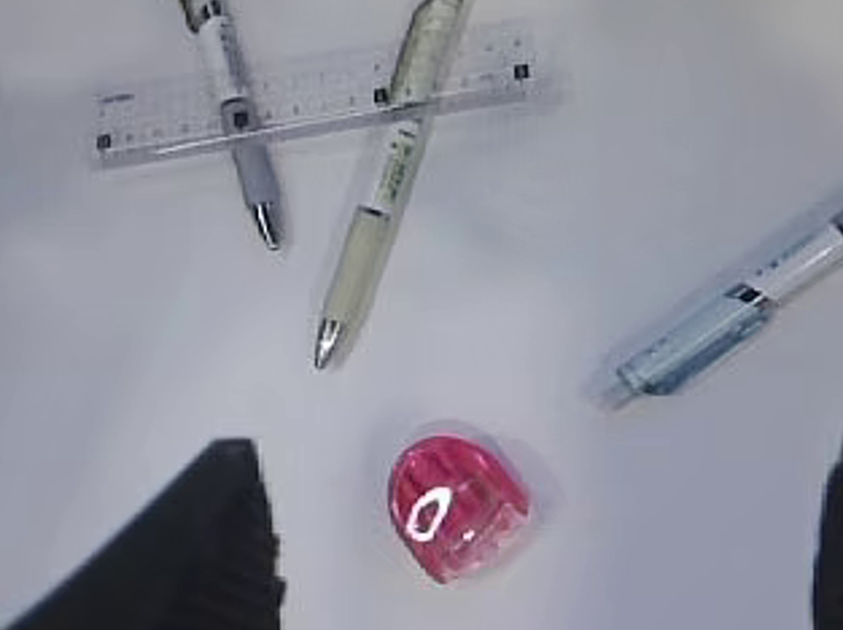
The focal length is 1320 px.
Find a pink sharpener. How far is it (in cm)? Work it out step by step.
Location: (467, 510)
Opposite edges: (415, 442), (498, 559)
Span in pixels = √((498 - 415)² + (559 - 442)²) = 143 px
Actual span ≈ 4.4 cm
Distance = focal length · actual span / span in pixels = 1320 · 4.4 / 143 = 40.6 cm
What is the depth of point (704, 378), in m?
0.419
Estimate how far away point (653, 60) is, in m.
0.452
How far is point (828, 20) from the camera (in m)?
0.445
